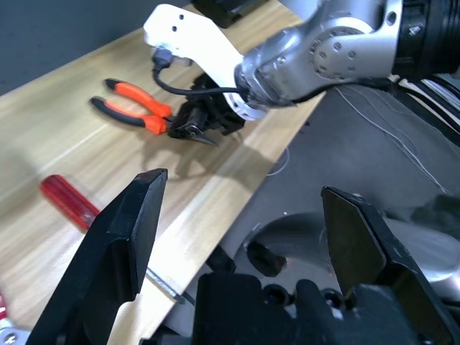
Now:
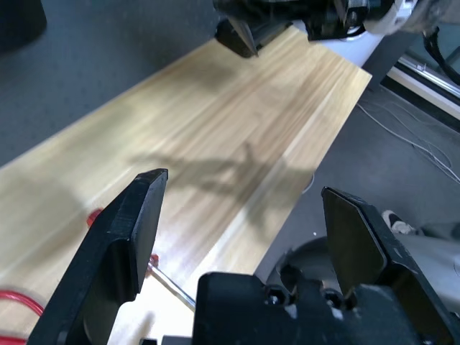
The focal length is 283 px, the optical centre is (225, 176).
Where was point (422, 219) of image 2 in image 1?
[388, 203]
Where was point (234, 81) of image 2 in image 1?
hidden
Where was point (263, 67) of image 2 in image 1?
[240, 39]
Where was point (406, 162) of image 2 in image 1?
[377, 148]
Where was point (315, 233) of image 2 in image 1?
[285, 213]
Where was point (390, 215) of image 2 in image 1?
hidden
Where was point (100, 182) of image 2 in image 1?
[58, 148]
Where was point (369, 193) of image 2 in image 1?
[339, 176]
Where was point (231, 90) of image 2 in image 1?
hidden
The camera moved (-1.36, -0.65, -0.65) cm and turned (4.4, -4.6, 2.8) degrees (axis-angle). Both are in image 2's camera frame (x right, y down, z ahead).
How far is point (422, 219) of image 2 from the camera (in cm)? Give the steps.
Match in image 1: (388, 203)
Lens distortion: too large to triangulate
Depth by eye ≈ 118.8 cm
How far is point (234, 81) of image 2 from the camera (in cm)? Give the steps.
Match in image 1: hidden, so can't triangulate
Depth by eye ≈ 49.1 cm
